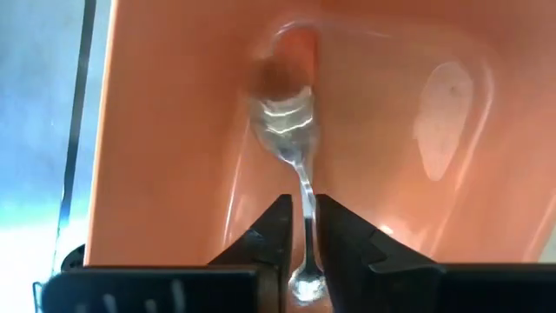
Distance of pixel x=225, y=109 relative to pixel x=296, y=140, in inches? 1.6
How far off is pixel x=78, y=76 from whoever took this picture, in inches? 8.2
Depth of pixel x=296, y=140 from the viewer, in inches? 5.8
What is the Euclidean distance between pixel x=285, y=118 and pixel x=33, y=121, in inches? 9.0
